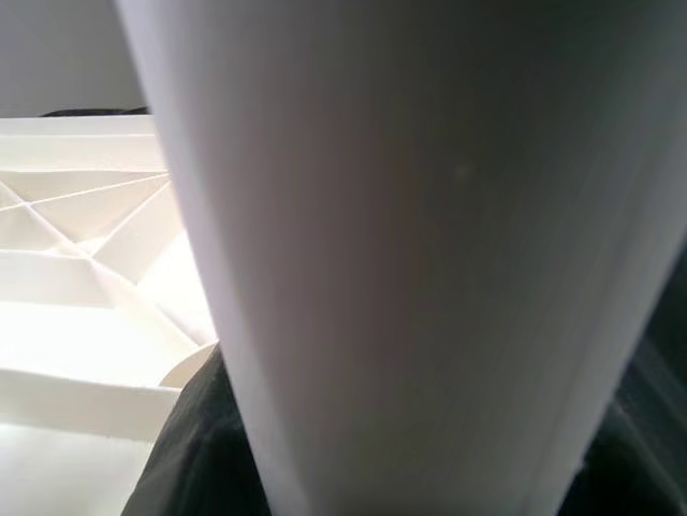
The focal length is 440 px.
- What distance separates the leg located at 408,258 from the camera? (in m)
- 0.049 meters, roughly.
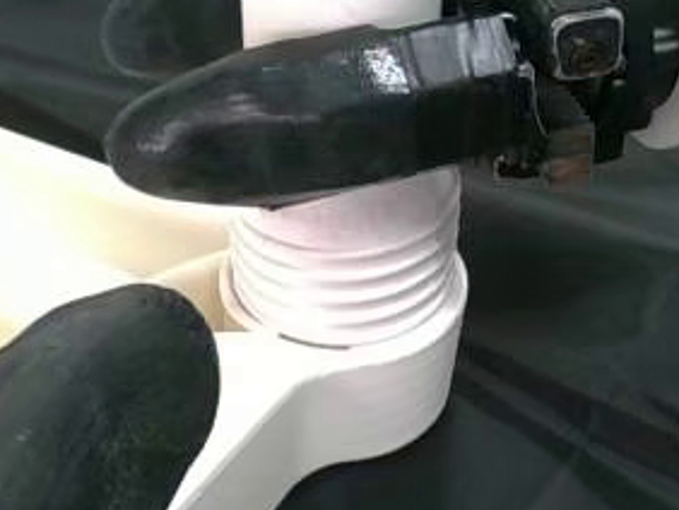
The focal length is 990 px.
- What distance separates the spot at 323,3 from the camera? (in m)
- 0.169 meters, roughly.
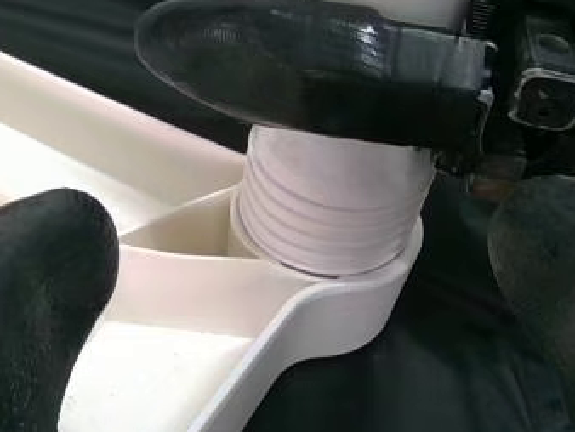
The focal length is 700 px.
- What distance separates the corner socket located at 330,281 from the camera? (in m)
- 0.184 meters, roughly.
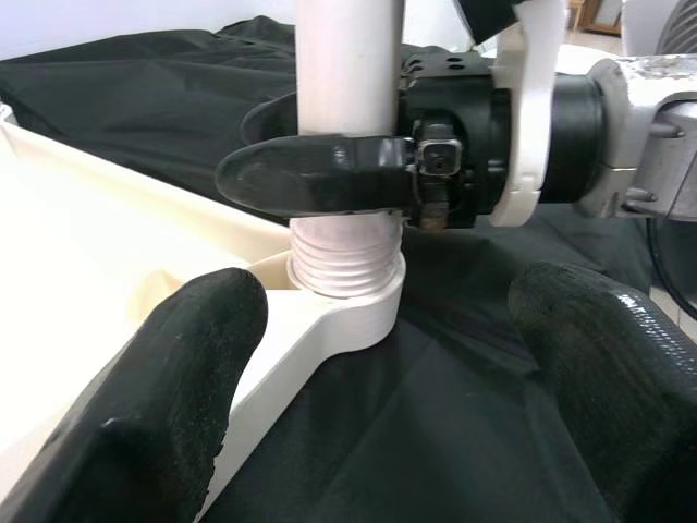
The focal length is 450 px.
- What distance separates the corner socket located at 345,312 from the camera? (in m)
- 0.183 meters, roughly.
